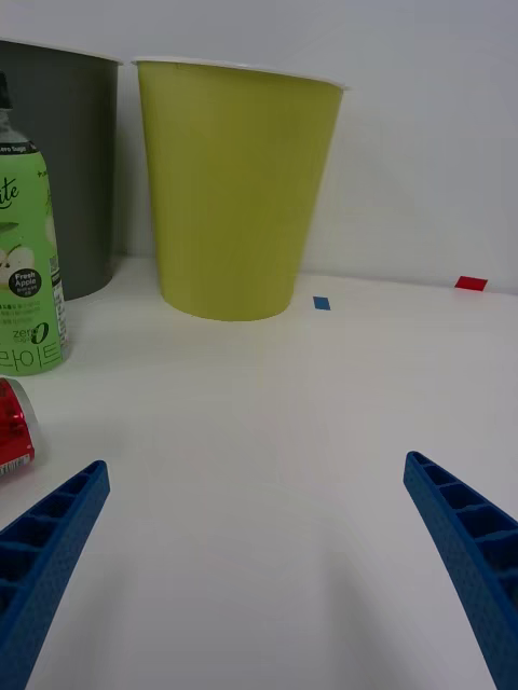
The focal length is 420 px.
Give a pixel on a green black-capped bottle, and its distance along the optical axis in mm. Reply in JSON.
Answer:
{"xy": [29, 270], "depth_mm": 295}

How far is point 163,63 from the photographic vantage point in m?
0.335

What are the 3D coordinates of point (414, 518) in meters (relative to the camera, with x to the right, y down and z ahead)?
(0.094, 0.103, 0.251)

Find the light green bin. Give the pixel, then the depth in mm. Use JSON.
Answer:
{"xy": [237, 189], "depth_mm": 375}

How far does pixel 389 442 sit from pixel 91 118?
14.99 inches

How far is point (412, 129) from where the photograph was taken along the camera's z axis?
0.518 m

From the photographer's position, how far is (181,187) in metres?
0.384

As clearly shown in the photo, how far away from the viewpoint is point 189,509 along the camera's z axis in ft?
0.787

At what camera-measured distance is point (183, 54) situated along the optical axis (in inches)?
18.48

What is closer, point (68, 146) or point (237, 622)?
point (237, 622)

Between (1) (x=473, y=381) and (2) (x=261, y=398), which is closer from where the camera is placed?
(2) (x=261, y=398)

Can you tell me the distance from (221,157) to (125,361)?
193mm

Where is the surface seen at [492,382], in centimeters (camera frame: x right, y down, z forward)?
(22.3, 3.4, 39.8)

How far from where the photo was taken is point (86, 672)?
0.168m

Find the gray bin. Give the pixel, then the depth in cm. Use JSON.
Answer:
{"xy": [66, 163], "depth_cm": 38.0}

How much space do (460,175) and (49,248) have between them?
50.3 centimetres

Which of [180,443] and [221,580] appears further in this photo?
[180,443]

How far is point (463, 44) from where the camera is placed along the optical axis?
47.2 centimetres

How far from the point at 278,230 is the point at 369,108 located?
0.227 m

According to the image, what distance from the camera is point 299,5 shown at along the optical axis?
45.0 cm
